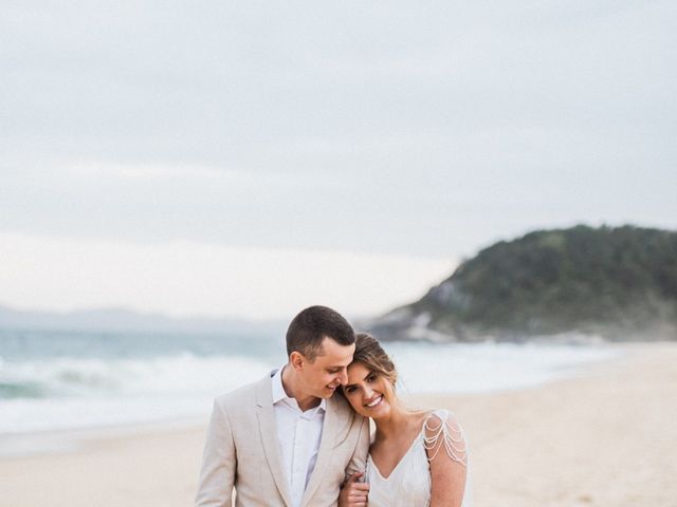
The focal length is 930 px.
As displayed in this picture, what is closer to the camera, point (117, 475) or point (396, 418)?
point (396, 418)

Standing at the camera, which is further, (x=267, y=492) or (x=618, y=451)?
(x=618, y=451)

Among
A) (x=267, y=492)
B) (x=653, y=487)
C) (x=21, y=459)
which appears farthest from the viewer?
(x=21, y=459)

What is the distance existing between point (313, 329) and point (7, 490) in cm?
645

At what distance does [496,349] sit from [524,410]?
40.8 meters

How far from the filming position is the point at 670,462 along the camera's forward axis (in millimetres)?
9438

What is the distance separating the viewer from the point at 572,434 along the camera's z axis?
11711 millimetres

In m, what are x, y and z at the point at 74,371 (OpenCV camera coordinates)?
(-6.26, 2.80, 22.02)

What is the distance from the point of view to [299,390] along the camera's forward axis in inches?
137

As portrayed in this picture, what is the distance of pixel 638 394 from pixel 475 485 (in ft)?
22.1

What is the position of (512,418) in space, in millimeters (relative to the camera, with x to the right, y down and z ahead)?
(2468, 2348, 13172)

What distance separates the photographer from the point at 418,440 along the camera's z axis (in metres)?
3.79

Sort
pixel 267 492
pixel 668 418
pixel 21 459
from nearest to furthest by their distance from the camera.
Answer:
pixel 267 492, pixel 21 459, pixel 668 418

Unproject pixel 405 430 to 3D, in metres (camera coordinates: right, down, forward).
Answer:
(0.28, 0.74, 3.88)

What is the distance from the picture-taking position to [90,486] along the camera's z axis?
9.05m

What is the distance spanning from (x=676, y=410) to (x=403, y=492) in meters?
9.98

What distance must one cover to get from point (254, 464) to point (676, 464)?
707cm

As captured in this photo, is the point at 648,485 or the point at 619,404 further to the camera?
the point at 619,404

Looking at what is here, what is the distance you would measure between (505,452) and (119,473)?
430 centimetres

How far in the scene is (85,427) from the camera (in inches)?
516

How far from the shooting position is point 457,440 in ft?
12.2

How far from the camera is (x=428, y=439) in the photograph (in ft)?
12.3

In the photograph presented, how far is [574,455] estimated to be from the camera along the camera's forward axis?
33.8ft
